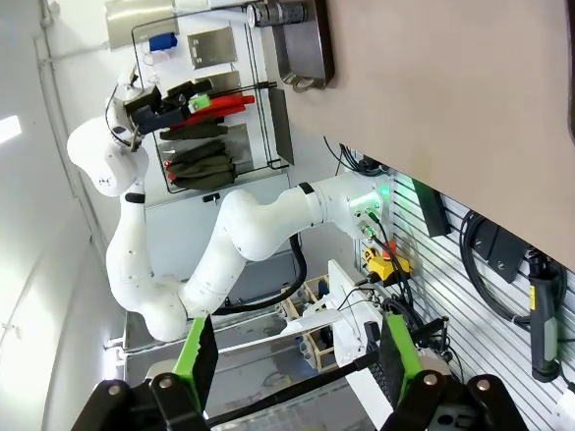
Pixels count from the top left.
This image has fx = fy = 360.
Q: Work out how far point (226, 388) is from the camera's viewpoint. Answer in metres.
A: 3.38
Q: What's the camera depth reading for point (250, 34) (metres)?
A: 3.91
Q: Give an estimate of the distance between point (215, 162) and point (114, 17). Answer in metres.
A: 2.13
Q: Of the two, point (266, 375) and point (544, 104), which is closest to the camera?
A: point (544, 104)
Q: distance from camera to point (352, 353) (metres)?
A: 1.17
